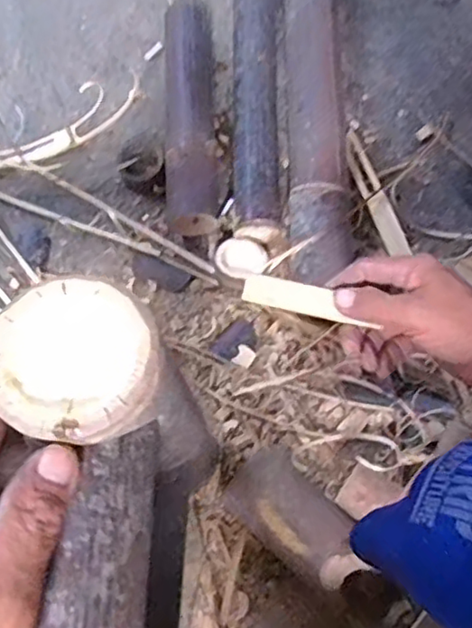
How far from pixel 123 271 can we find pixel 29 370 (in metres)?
0.491

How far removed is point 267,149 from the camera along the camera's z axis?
74.7 cm

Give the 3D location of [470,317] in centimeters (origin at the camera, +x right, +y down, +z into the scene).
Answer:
(15.9, 0.2, 41.6)

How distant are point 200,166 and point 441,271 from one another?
392mm

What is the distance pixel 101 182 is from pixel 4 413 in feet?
1.827

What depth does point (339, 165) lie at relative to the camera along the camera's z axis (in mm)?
717

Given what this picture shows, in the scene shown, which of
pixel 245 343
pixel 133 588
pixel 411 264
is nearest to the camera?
pixel 133 588

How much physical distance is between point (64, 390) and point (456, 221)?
1.988ft

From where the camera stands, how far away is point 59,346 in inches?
11.07

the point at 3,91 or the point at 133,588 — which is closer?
the point at 133,588

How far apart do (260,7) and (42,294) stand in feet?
2.110

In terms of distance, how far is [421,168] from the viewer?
0.774m

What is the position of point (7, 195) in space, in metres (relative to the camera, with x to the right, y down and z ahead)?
(-0.272, -0.144, 0.777)

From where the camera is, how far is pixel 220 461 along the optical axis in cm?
68.9

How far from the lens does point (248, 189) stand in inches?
28.43

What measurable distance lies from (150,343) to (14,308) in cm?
6.3

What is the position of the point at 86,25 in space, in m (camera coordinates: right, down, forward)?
(-0.198, -0.386, 0.854)

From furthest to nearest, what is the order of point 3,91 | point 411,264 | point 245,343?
1. point 3,91
2. point 245,343
3. point 411,264

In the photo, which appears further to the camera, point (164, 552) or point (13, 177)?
point (13, 177)

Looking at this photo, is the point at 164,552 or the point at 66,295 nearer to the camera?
the point at 66,295

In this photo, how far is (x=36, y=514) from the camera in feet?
0.830

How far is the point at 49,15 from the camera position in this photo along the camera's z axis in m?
0.856

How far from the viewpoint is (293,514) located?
0.608 meters
